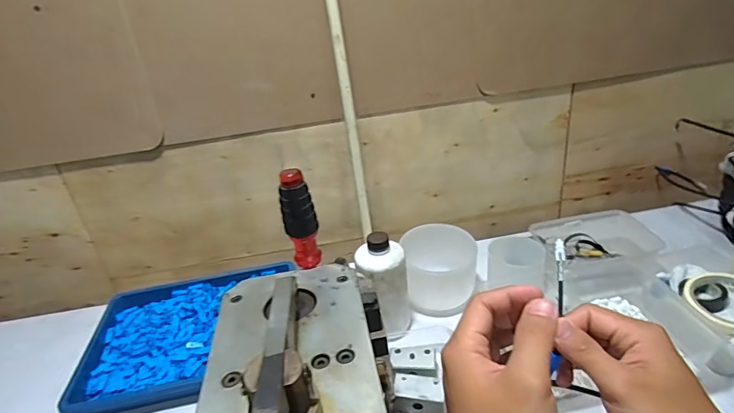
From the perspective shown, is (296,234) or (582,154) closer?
(296,234)

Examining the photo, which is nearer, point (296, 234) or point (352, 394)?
point (352, 394)

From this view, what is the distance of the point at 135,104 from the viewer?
2.476 feet

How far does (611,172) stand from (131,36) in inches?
39.14

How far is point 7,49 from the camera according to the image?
69.3 cm

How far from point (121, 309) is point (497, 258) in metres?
0.64

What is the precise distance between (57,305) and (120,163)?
1.182ft

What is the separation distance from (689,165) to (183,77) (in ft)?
3.58

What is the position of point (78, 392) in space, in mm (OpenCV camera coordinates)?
(-393, 254, 590)

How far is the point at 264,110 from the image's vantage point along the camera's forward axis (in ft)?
2.62

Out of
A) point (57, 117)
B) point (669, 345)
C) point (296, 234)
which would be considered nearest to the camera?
point (669, 345)

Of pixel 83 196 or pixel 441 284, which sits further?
pixel 83 196

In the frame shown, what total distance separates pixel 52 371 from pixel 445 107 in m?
0.80

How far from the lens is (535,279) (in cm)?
68.0

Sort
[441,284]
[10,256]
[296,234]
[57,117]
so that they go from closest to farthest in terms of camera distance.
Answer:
[296,234] < [441,284] < [57,117] < [10,256]

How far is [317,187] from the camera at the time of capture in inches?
34.91

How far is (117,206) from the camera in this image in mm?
823

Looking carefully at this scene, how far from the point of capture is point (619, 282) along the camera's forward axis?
25.76 inches

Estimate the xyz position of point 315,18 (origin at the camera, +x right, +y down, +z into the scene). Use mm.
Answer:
(-87, -320, 734)

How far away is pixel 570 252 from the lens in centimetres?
73.7

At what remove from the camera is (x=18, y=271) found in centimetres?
85.8

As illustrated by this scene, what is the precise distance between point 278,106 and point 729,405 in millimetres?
777

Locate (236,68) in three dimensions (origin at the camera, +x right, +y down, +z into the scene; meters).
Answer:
(-0.231, -0.245, 0.769)
